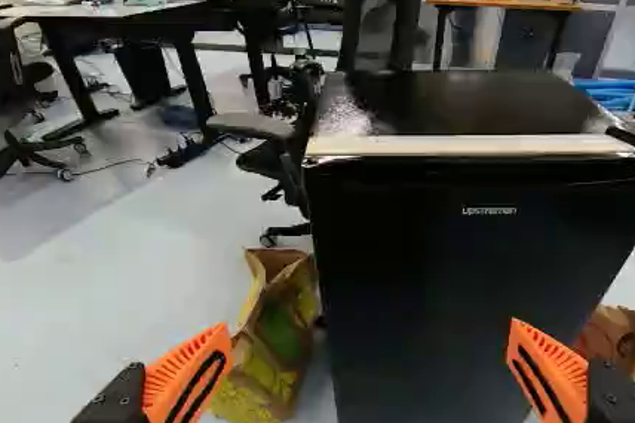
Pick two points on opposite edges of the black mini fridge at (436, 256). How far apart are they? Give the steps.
Physical size ≈ 44.5 cm
Endpoints: (316, 256), (626, 256)
Size in pixels = 626 − 316 = 310 px
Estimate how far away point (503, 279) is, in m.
0.53
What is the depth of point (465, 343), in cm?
63.2
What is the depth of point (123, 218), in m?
1.65
